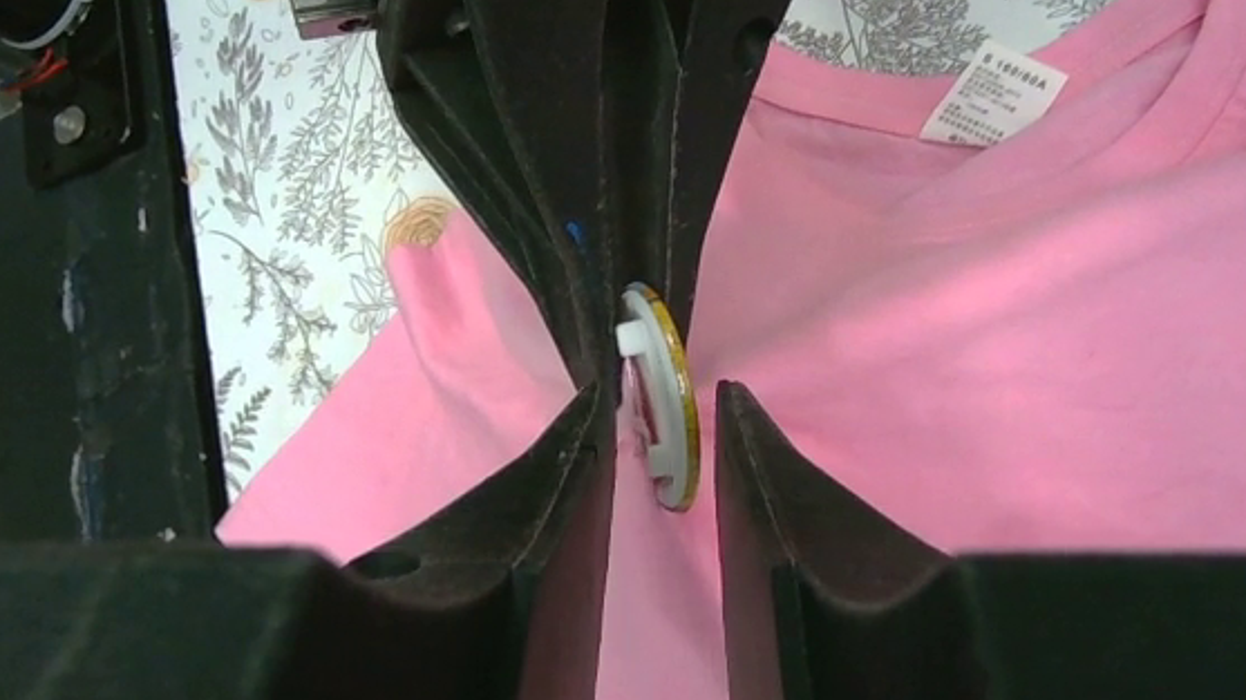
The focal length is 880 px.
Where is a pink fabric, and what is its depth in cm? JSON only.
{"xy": [1101, 329], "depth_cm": 26.7}
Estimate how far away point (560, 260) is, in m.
0.159
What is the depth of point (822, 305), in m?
0.286
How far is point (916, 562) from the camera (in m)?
0.076
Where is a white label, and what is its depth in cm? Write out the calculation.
Pixel: (1007, 88)
Endpoints: (958, 81), (1023, 128)
Apparent size = √((1023 − 958)² + (128 − 81)²) = 80 px
Physical size ≈ 2.7 cm
Depth = focal length × physical size / apparent size = 880 × 2.7 / 80 = 29.7 cm
